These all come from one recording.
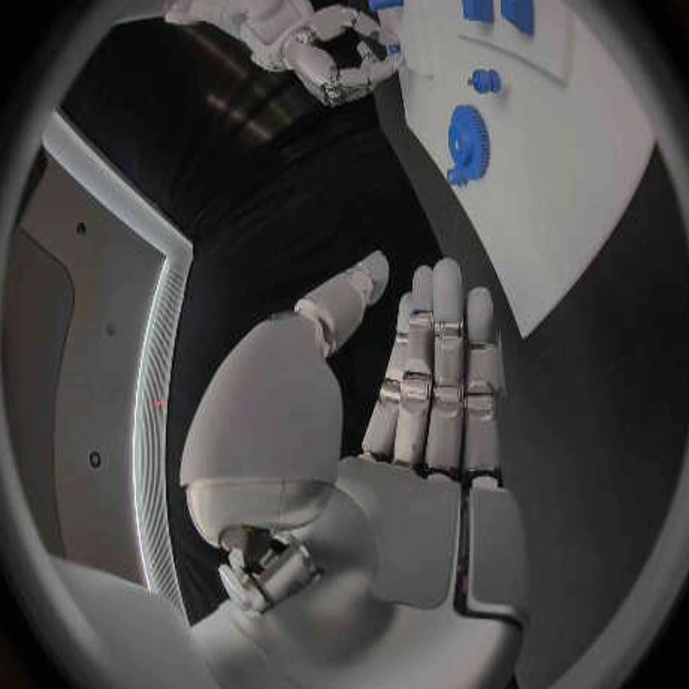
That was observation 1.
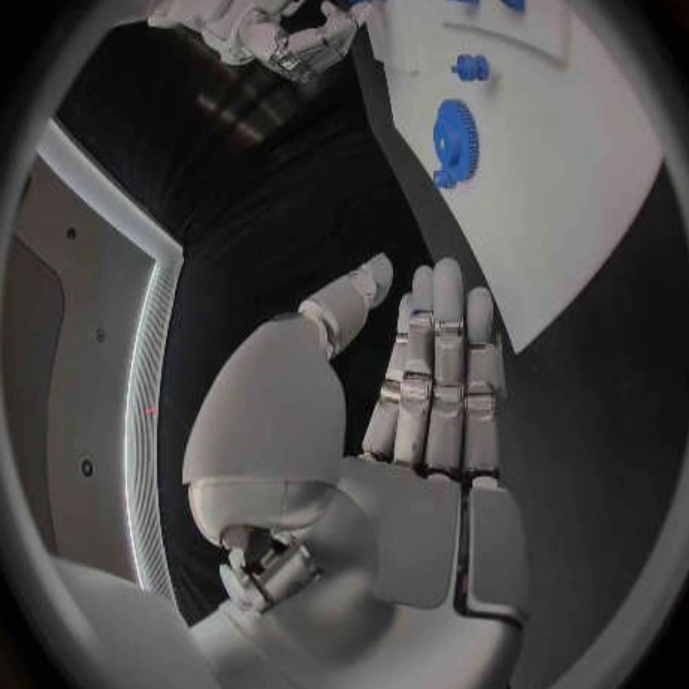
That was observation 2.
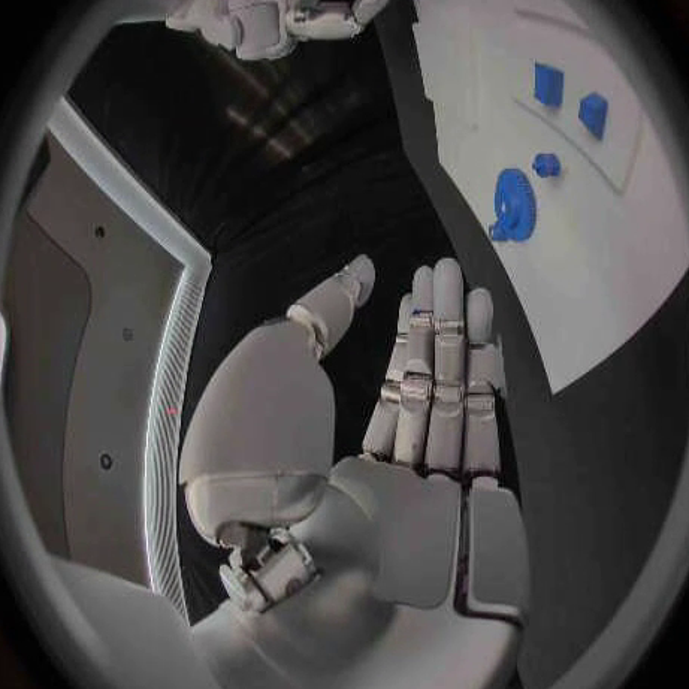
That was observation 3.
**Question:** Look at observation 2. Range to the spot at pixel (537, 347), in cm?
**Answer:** Its depth is about 12.5cm.

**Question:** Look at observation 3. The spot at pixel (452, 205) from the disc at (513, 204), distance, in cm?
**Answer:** Best guess: 23.6cm.

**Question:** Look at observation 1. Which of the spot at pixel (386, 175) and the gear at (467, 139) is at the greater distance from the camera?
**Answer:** The spot at pixel (386, 175) is farther.

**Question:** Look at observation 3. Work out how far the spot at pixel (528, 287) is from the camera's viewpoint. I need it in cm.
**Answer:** Approximately 16.6cm.

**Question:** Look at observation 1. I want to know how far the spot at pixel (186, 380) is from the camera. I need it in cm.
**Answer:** Estimated at 107.8cm.

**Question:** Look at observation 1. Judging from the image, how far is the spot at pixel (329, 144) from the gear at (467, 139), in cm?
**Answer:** Around 143.7cm.

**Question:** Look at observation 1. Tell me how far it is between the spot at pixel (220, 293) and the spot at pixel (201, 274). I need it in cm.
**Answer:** 36.7cm or so.

